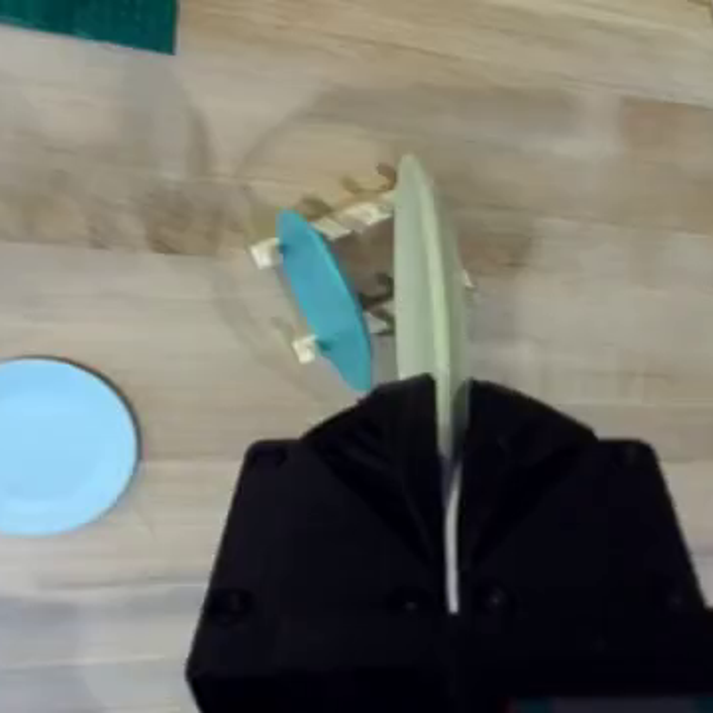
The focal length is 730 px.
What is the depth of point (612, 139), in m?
0.513
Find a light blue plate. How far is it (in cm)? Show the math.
Pixel: (34, 434)
Edge pixels: (34, 359), (34, 533)
Apparent size = 533 − 359 = 174 px
Real size ≈ 11.2 cm
Depth = focal length × real size ÷ apparent size = 730 × 11.2 ÷ 174 = 47.0 cm
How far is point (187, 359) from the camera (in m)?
0.467
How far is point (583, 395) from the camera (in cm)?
54.7
